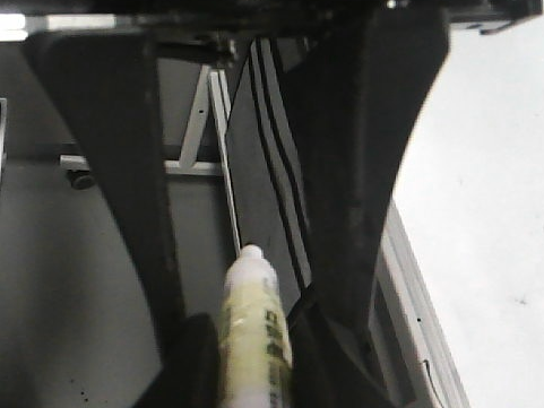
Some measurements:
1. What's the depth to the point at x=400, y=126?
12 cm
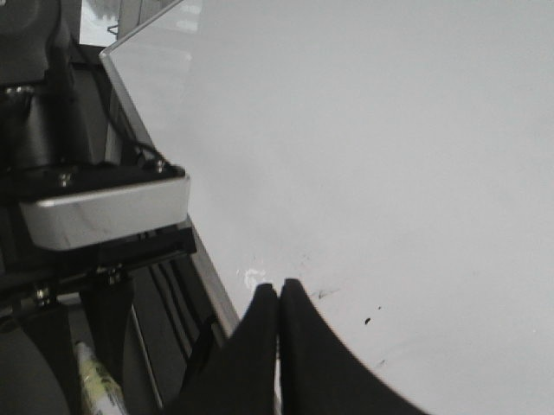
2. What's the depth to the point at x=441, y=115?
47 cm
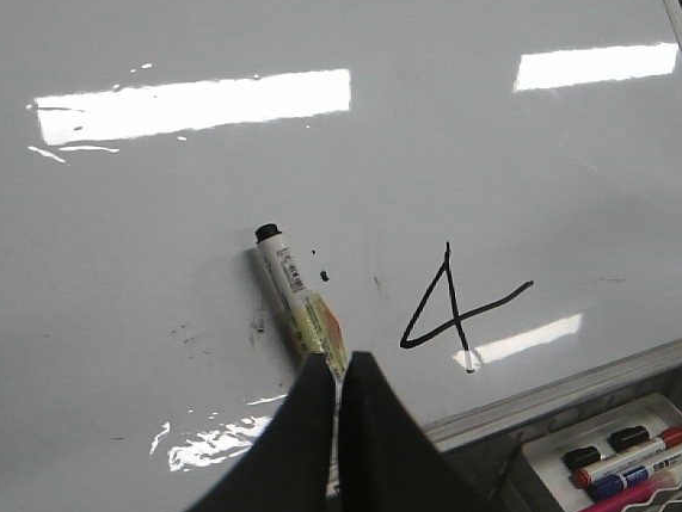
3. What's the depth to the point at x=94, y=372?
31 cm
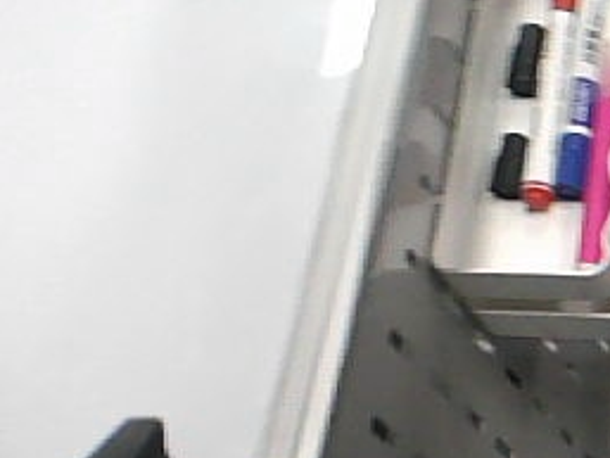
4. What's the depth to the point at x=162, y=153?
38 cm
